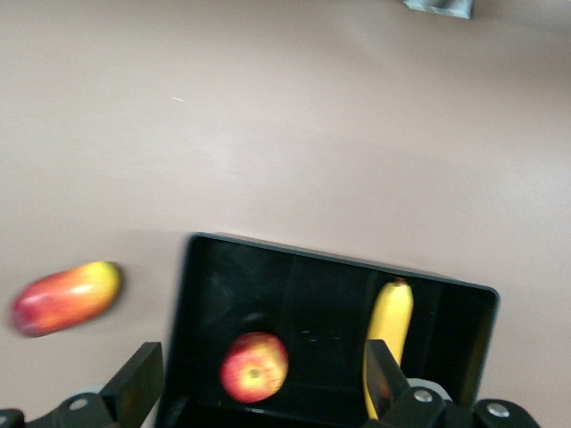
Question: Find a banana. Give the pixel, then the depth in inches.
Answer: (391, 325), 15.6 in

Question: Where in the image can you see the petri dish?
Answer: I can't tell, because I don't see any petri dish.

